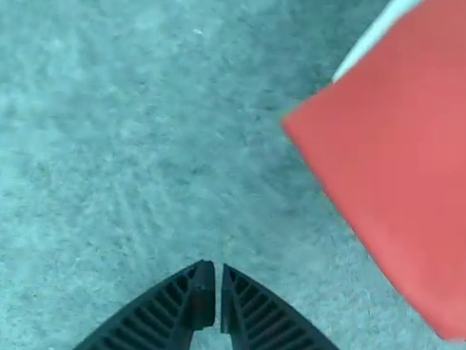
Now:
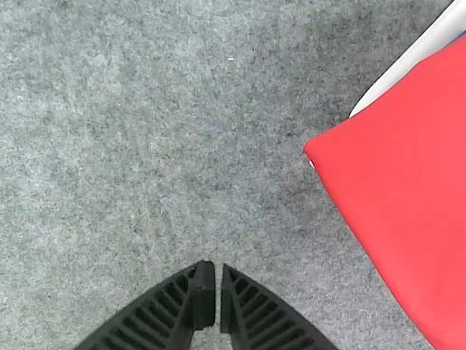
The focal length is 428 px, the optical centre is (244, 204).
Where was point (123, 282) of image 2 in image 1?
[107, 276]
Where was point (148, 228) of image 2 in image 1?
[128, 219]
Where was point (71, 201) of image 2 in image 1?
[46, 197]
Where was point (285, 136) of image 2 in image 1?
[264, 110]
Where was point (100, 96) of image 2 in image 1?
[62, 84]
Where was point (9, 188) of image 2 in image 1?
out of view
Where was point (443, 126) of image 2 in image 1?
[429, 90]
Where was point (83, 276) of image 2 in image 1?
[66, 272]
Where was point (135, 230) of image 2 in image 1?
[114, 222]
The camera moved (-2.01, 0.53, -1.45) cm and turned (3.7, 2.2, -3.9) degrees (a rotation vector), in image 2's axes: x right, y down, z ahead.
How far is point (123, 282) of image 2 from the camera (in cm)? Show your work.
Match in image 1: (107, 276)
Lens distortion: small
With the camera's turn undone = (107, 276) rotated by (-3.7, -2.2, 3.9) degrees = (81, 296)
Disparity in x = 81 - 123 = -42 px
Pixels from centre = 81 - 244 = -163 px
Depth = (focal length * move right - pixels from centre * move ahead) / disparity = (428 * (-2.01) - (-163) * (-1.45)) / (-42) = (-860.28 - 236.35) / (-42) = -1096.63 / (-42) = 26.1 cm
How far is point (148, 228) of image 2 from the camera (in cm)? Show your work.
Match in image 1: (128, 219)
Lens distortion: small
With the camera's turn undone = (128, 219) rotated by (-3.7, -2.2, 3.9) degrees = (108, 238)
Disparity in x = 108 - 148 = -40 px
Pixels from centre = 108 - 244 = -136 px
Depth = (focal length * move right - pixels from centre * move ahead) / disparity = (428 * (-2.01) - (-136) * (-1.45)) / (-40) = (-860.28 - 197.2) / (-40) = -1057.48 / (-40) = 26.4 cm
